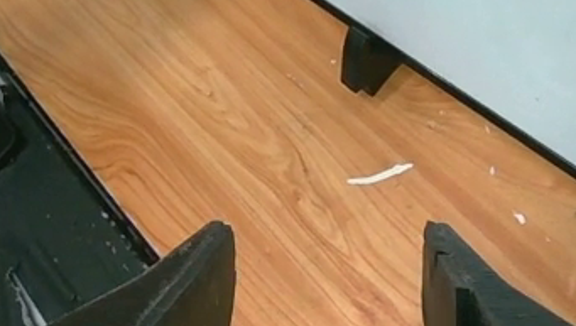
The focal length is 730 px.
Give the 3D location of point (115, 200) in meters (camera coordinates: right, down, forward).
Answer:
(-0.096, 0.021, 0.421)

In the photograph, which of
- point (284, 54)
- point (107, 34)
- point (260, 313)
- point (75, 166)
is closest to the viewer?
point (260, 313)

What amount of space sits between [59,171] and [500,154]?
26.2 centimetres

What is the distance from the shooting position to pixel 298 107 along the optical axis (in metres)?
0.389

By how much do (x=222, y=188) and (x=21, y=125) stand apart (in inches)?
6.36

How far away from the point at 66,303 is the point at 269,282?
12.2cm

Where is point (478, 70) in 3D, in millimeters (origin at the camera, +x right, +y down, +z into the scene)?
(82, -40, 302)

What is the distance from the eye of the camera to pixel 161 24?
45.6 cm

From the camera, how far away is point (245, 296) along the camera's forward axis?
1.191 ft

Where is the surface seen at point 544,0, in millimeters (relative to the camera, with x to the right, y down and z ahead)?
(95, -60, 258)

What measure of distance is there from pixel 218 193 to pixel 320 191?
59mm

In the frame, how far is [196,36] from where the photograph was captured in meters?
0.439

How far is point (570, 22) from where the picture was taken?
25.4cm

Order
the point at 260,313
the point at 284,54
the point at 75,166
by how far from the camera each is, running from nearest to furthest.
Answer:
1. the point at 260,313
2. the point at 284,54
3. the point at 75,166

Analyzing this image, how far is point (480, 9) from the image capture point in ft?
0.938

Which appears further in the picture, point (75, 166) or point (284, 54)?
point (75, 166)

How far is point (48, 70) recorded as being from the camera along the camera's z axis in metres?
0.487

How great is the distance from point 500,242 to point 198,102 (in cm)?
19.2

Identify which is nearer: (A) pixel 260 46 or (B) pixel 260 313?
(B) pixel 260 313

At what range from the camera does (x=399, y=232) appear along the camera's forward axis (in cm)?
33.9

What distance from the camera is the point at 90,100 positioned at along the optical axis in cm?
45.9

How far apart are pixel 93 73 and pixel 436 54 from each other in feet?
0.780
